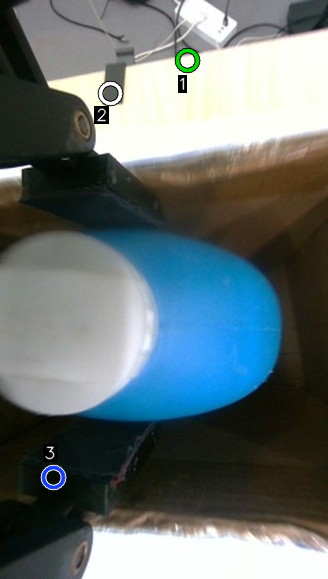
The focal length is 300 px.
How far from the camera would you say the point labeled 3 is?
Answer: 7.2 cm
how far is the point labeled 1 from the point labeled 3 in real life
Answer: 33.6 cm
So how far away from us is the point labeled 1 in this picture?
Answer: 27.7 cm
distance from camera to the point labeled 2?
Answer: 29.4 cm
